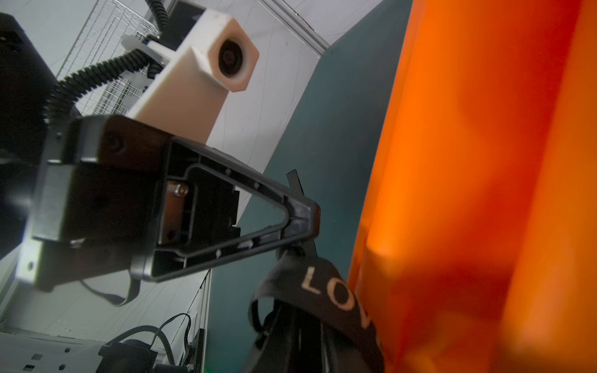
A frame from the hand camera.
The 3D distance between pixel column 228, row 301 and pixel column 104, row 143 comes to 38.6 cm.
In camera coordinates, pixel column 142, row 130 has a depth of 9.7 cm.
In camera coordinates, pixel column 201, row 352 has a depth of 39.1 cm.
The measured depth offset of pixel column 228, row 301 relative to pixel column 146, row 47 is 26.0 cm.
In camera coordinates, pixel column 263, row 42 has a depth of 60.6 cm.
